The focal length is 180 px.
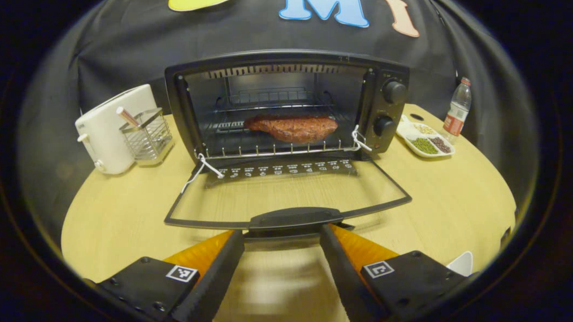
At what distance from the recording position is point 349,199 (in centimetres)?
24.5

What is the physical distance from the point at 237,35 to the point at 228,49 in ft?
0.211

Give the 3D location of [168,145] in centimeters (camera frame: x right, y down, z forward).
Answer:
(-28.4, -3.9, 34.9)

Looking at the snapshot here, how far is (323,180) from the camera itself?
11.02 inches

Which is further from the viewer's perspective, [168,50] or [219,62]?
[168,50]

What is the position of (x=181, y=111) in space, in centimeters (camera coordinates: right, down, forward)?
(-14.8, -7.8, 20.4)

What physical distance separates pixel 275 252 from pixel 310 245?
0.044 metres

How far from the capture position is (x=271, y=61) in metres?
0.173

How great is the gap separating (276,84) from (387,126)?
11.90 inches

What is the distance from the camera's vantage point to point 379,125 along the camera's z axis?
25.1 centimetres

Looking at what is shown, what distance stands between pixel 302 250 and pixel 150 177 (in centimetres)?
33.0

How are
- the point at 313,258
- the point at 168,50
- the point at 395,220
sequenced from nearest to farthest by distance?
the point at 313,258, the point at 395,220, the point at 168,50

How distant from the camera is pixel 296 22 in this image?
40.2 centimetres

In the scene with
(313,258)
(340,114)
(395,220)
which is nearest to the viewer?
(313,258)

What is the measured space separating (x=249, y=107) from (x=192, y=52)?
330 mm

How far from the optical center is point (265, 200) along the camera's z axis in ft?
0.820

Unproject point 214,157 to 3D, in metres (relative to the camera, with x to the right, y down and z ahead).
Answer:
(-0.123, -0.006, 0.278)

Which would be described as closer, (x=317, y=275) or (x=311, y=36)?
(x=317, y=275)

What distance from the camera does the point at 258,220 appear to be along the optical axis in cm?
16.1

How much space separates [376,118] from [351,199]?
15.1 centimetres

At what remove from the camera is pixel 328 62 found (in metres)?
0.180

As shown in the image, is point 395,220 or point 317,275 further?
point 395,220

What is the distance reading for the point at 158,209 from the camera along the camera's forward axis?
0.224 meters
